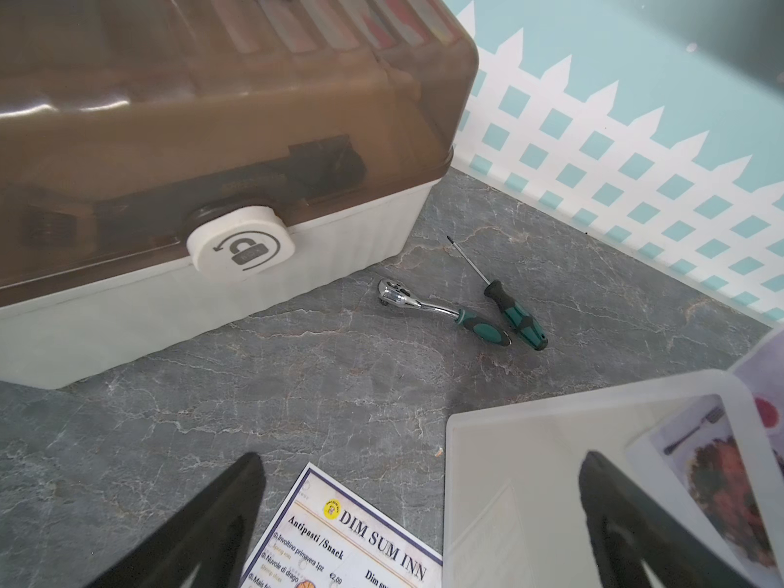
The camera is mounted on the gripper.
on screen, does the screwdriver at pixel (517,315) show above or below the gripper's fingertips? In the photo, the screwdriver at pixel (517,315) is above the gripper's fingertips.
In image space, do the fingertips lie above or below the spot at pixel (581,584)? The fingertips appear above the spot at pixel (581,584) in the frame.
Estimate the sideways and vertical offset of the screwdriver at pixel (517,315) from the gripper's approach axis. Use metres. Move 0.109 m to the right and 0.102 m down.
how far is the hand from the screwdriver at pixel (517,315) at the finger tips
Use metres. Estimated at 0.288 m.
